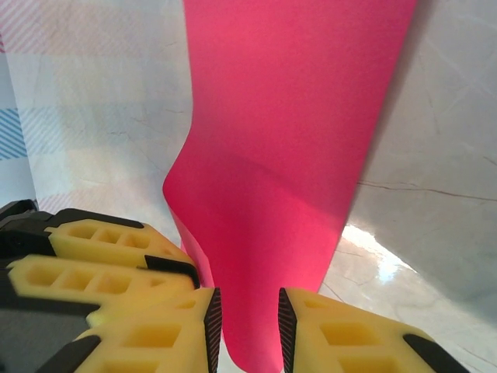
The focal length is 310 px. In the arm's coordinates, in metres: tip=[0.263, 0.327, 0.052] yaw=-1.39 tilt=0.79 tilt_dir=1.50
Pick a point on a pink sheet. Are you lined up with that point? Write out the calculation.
Pink sheet: at (290, 74)
Going straight down, the gripper lands at: (321, 254)
Offset right in the image: about -0.016 m
Offset up in the image: about 0.069 m
Image right, in the arm's axes = (cos(yaw), sin(yaw)) = (cos(-1.39), sin(-1.39)) = (0.180, -0.984)
Image up, in the arm's axes = (-sin(yaw), cos(yaw)) = (0.984, 0.180)
Move = offset right * image right + offset up * image up = -0.016 * (0.180, -0.984) + 0.069 * (0.984, 0.180) = (0.065, 0.028) m
New position = tip + move = (0.263, 0.327) + (0.065, 0.028) = (0.328, 0.355) m
Length of the move = sqrt(0.065^2 + 0.028^2) = 0.071 m
Lined up (within 0.02 m)? 0.071 >= 0.02, so no
